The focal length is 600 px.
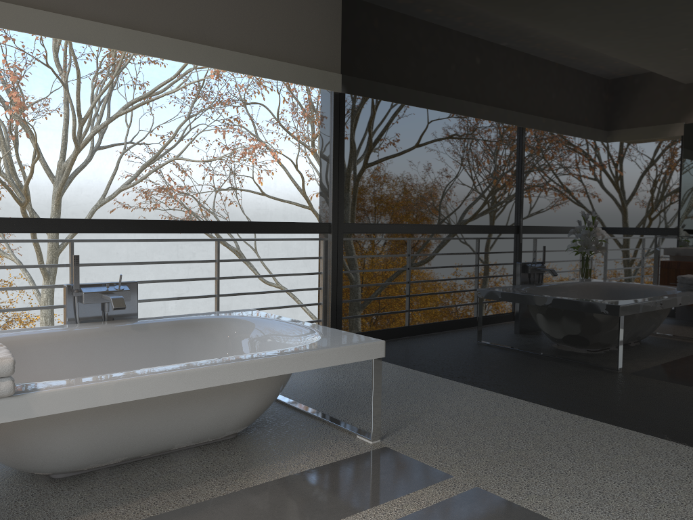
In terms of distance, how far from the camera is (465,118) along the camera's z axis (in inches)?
159

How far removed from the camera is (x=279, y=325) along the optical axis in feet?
11.3

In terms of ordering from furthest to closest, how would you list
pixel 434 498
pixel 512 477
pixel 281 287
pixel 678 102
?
1. pixel 281 287
2. pixel 678 102
3. pixel 512 477
4. pixel 434 498

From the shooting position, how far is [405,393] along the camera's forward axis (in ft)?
12.6

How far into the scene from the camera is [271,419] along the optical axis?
10.8 feet

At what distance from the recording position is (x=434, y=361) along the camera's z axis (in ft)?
14.1

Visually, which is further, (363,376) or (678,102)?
(363,376)

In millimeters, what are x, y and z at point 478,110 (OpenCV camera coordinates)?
(870, -946, 3944)

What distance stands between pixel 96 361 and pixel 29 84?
325cm

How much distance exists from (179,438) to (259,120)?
4600mm

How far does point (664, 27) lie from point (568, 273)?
4.48ft

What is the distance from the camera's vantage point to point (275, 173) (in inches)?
265

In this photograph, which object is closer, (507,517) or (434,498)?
(507,517)

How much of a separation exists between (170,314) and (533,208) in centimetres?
362

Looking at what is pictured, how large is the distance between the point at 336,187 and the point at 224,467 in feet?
9.60

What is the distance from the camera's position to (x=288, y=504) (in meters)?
2.30

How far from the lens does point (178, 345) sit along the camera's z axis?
136 inches

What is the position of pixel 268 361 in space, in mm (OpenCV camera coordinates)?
(-331, 453, 2539)

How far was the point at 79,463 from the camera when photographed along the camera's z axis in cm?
244

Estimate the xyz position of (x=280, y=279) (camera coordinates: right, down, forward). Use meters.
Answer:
(-0.74, 0.28, 6.75)

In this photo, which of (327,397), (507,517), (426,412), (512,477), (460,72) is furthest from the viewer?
(460,72)

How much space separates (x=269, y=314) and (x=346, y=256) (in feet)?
4.75

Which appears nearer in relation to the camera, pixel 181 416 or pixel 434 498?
pixel 434 498
